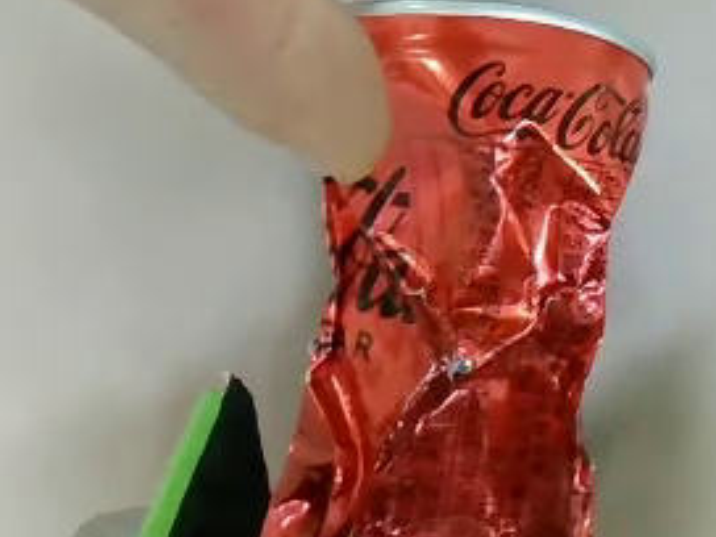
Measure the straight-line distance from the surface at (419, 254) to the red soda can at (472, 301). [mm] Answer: 10 mm
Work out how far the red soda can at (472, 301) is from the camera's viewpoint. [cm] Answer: 13 cm
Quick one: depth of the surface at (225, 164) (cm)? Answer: 18 cm
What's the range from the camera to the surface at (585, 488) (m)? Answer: 0.14 m
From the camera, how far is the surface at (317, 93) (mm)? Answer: 116 mm
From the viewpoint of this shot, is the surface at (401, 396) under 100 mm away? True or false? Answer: false
